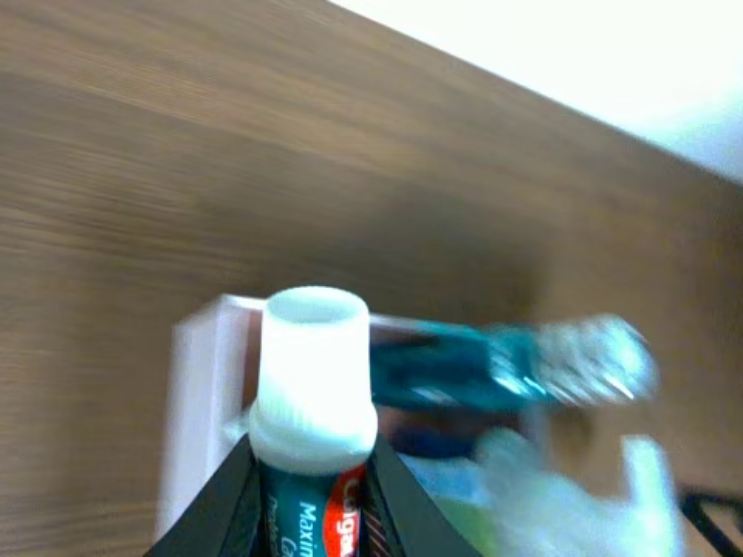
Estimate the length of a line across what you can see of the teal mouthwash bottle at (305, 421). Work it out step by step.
Physical size ≈ 2.2 cm
Opposite edges: (248, 421), (376, 421)
Apparent size = 376 - 248 = 128 px
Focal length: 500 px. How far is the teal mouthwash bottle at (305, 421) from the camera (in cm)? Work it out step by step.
Depth = focal length * physical size / apparent size = 500 * 2.2 / 128 = 8.6 cm
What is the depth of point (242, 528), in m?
0.071
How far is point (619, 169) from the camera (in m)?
0.579
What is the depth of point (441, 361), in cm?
25.2
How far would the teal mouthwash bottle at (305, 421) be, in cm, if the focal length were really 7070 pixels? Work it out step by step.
Depth = focal length * physical size / apparent size = 7070 * 2.2 / 128 = 121.5 cm
